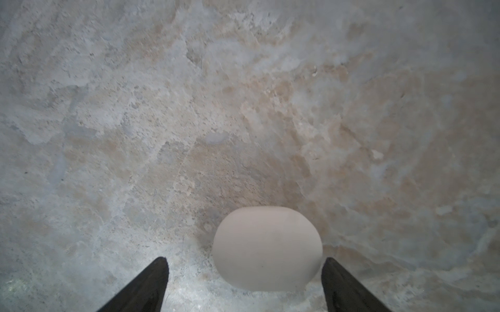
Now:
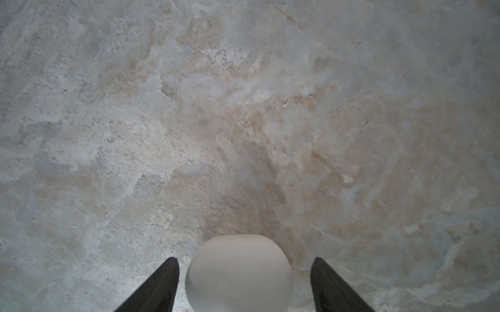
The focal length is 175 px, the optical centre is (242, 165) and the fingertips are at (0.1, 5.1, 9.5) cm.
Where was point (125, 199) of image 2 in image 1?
[148, 165]
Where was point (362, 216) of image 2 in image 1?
[390, 194]
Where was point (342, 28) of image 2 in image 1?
out of view
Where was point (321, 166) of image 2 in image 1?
[349, 140]
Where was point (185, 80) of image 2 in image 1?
[211, 46]
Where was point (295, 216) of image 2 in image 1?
[319, 190]
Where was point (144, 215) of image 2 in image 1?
[167, 181]
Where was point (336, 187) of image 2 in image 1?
[364, 163]
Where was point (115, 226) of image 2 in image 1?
[139, 191]
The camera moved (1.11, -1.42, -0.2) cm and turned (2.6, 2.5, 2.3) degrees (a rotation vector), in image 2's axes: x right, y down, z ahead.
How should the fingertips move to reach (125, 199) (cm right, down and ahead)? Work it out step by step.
Match in image 1: (148, 165)
Lens distortion: small, but non-square pixels can throw off triangulation
Estimated depth ~ 12.3 cm
Right of the camera ~ -8.2 cm
Down from the camera ~ 2.2 cm
From the fingertips = (right, down, depth) - fingertips = (-8.2, 2.2, 12.3) - (0.1, 5.1, 9.5) = (-8.3, -2.9, 2.8) cm
Between the fingers? no
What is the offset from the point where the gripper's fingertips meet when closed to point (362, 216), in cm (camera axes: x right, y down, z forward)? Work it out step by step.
Match in image 1: (390, 194)
Lens distortion: small
Without the rotation = (390, 194) rotated by (-2.6, -2.5, -2.3) degrees = (380, 195)
Parallax in y = 195 - 216 = -21 px
Pixels from centre = 195 - 165 = 30 px
Depth = (focal length * move down - pixels from centre * move ahead) / parallax = (175 * (-1.42) - 30 * (-0.2)) / (-21) = (-248.5 - (-6)) / (-21) = -242.5 / (-21) = 11.5 cm
Right of the camera ~ 7.9 cm
Down from the camera ~ 3.1 cm
From the fingertips = (right, down, depth) - fingertips = (7.9, 3.1, 11.5) - (0.1, 5.1, 9.5) = (7.8, -2.0, 2.0) cm
Between the fingers? no
